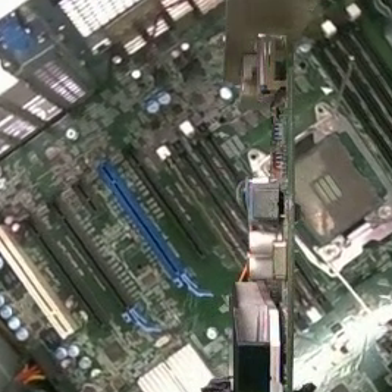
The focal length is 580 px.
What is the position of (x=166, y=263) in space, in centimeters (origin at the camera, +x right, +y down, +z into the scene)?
(-1.9, 4.5, 38.4)

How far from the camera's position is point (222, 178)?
1.283ft

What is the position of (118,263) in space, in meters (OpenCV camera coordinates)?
(-0.052, 0.046, 0.393)

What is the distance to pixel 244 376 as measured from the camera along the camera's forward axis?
5.14 inches

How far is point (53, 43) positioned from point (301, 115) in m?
0.174

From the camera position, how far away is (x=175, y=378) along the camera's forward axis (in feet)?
1.250

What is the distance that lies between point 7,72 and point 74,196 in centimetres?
12.0

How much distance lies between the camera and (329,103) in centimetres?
39.1

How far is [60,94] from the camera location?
0.360m

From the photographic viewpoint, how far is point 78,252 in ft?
1.287

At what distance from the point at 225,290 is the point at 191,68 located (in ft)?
0.492

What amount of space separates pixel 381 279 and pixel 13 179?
0.258 meters

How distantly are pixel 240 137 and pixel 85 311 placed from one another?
0.156m

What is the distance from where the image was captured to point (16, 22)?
27.7 cm

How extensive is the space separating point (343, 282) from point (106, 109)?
194 millimetres

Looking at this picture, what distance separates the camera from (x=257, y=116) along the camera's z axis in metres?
0.392

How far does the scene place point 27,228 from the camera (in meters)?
0.390

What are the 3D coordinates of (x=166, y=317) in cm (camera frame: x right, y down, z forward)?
(-1.9, 8.3, 39.0)
